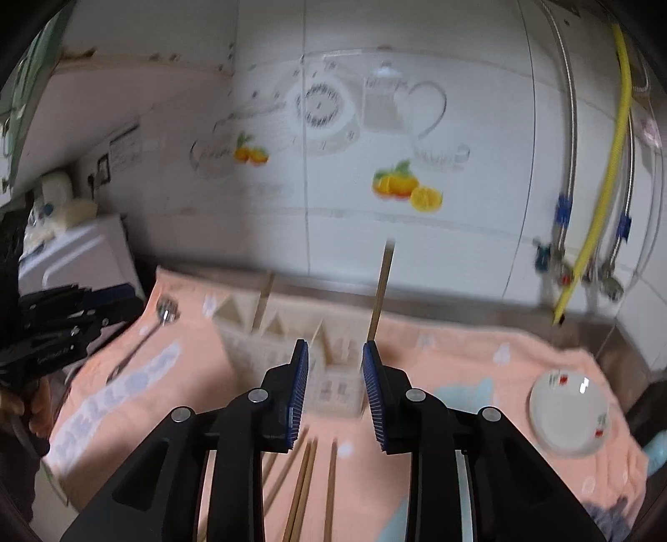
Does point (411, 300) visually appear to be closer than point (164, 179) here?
Yes

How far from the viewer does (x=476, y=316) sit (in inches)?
14.14

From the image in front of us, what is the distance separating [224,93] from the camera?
12.19 inches

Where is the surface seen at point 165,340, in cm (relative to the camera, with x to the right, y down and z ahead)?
(-34.6, 11.6, 44.0)

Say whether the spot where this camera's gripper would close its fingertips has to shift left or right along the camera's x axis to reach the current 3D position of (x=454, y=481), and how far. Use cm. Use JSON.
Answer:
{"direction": "right", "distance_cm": 2.8}

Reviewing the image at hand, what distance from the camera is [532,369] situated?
13.04 inches

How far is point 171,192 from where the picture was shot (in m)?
0.43

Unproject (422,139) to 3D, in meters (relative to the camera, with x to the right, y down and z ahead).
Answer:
(0.118, -0.189, 0.285)

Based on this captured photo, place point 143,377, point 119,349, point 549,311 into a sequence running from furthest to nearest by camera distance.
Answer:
point 119,349
point 143,377
point 549,311

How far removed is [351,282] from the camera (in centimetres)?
42.0

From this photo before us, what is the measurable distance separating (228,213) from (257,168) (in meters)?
0.10

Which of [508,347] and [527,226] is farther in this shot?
[508,347]

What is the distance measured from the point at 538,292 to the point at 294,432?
0.44 meters

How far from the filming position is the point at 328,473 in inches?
9.70

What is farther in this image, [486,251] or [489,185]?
[486,251]

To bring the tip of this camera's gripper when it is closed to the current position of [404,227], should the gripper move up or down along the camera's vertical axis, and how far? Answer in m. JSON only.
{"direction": "up", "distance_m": 0.117}

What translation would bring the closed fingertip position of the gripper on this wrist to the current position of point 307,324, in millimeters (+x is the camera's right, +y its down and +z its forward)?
(-33, 15, 192)

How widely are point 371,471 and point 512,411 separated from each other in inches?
9.39

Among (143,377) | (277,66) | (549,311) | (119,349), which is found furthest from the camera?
(119,349)

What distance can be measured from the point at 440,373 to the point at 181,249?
57.5 cm

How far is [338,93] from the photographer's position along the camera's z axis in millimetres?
280

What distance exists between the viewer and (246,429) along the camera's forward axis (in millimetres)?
61

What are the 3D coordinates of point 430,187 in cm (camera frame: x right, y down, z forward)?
(13.2, -13.0, 31.5)

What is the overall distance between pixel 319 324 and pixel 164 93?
53.5cm

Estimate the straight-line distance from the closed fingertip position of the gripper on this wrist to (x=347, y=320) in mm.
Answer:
173

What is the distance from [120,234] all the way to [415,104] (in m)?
0.61

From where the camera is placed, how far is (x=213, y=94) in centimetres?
31.3
